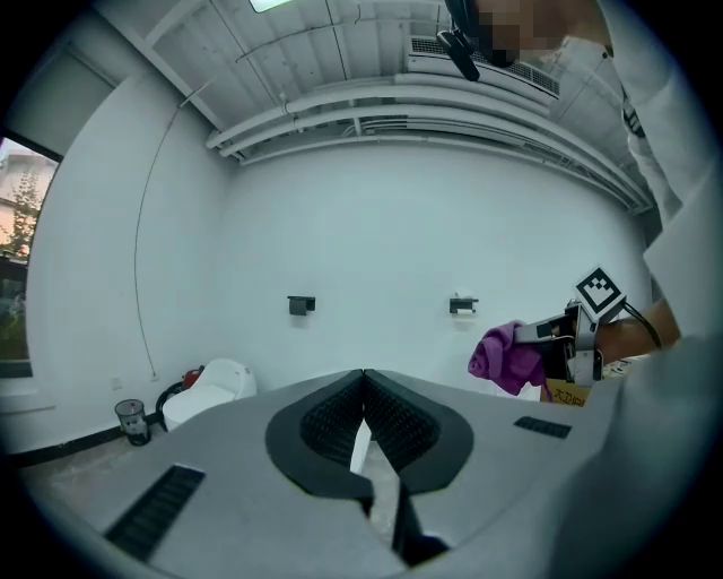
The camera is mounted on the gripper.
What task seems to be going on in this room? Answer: Someone seems to be cleaning a bathroom with a cloth held in a gripper.
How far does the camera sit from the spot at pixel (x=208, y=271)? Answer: 138 cm.
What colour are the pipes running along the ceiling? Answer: The pipes are white.
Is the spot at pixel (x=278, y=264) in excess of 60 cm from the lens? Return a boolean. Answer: True
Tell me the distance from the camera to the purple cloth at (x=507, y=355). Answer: 22 cm.
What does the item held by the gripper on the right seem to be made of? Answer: It seems to be made of soft fabric.
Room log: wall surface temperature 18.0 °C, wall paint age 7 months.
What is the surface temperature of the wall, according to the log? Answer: The wall's surface temperature is 18.0 °C.
